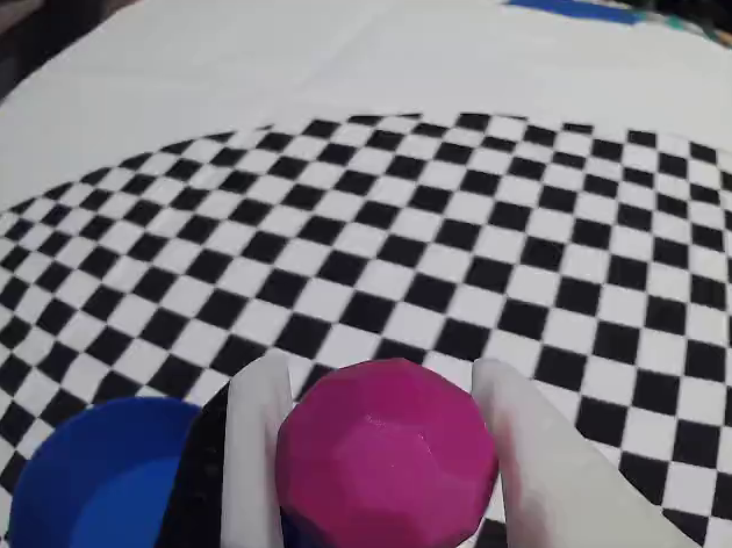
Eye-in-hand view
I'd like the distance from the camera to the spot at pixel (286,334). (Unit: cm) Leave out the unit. 26.4
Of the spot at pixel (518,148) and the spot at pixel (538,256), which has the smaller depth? spot at pixel (538,256)
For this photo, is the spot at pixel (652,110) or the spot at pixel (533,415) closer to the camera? spot at pixel (533,415)
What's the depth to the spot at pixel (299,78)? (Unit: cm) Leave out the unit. 43.1
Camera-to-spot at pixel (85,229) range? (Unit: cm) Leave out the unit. 33.0
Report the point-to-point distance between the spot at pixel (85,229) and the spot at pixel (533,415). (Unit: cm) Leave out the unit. 30.6
